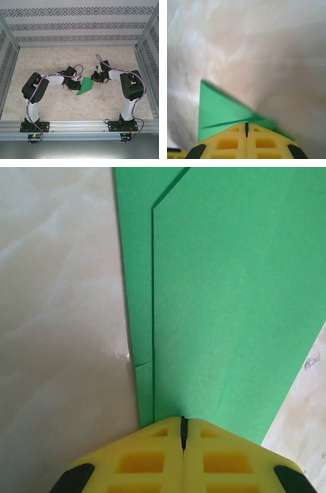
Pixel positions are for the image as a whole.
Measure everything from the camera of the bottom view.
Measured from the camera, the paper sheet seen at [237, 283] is 9.4 cm away.
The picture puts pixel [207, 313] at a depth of 8.9 cm.
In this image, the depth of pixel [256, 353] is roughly 10.8 cm.
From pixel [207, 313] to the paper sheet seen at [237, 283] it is 1.6 cm.
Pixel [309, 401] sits 14.5 cm from the camera.
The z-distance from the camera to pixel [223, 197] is 8.3 cm.
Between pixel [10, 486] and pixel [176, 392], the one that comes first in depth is pixel [10, 486].
